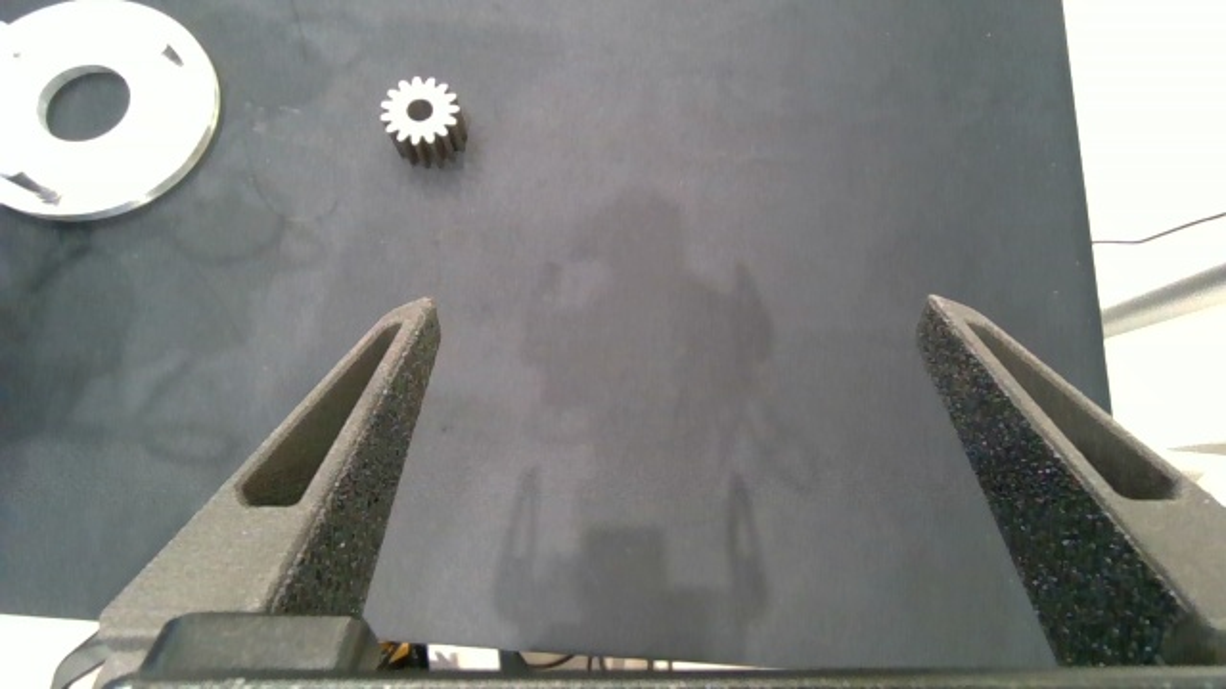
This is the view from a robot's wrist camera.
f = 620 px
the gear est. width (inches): 1.6
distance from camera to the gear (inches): 13.7
